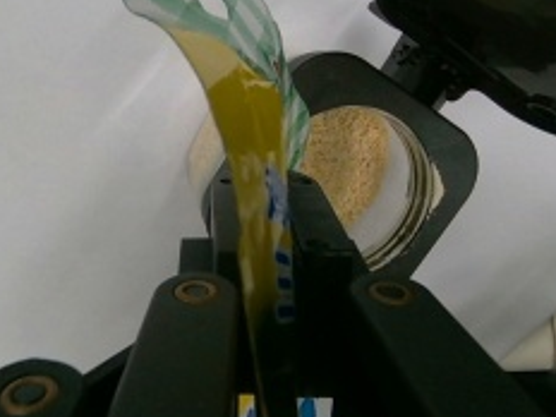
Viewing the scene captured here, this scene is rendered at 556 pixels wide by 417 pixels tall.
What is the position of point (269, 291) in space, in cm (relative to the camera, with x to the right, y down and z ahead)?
(-0.2, 1.3, 8.5)

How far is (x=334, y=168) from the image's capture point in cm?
21.5

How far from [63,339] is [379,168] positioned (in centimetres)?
17.0

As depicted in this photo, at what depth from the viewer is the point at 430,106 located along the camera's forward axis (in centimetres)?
16.6

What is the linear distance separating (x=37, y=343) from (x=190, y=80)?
0.487 feet

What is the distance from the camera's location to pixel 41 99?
0.688ft

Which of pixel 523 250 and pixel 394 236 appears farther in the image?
pixel 523 250

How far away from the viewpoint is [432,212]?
0.581ft

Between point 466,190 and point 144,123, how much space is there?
0.132m

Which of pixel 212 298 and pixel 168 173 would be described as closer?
pixel 212 298

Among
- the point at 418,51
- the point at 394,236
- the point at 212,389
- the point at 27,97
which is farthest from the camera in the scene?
the point at 27,97

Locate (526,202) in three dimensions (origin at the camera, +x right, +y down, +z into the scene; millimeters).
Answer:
(128, -3, 290)

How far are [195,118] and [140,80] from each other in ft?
0.096

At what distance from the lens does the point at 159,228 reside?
24.2 centimetres

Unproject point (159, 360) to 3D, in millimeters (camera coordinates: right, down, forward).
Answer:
(-14, 18, 62)

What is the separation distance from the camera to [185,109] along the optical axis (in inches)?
8.94

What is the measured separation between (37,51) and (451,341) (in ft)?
0.653

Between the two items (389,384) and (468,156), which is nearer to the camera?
(389,384)

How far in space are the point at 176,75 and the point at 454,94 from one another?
0.378 ft

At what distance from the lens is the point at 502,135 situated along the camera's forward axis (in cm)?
27.3

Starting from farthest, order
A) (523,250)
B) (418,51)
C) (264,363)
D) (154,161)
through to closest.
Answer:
1. (523,250)
2. (154,161)
3. (418,51)
4. (264,363)

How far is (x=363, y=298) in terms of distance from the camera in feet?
0.253

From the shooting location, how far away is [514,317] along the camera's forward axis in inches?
12.40
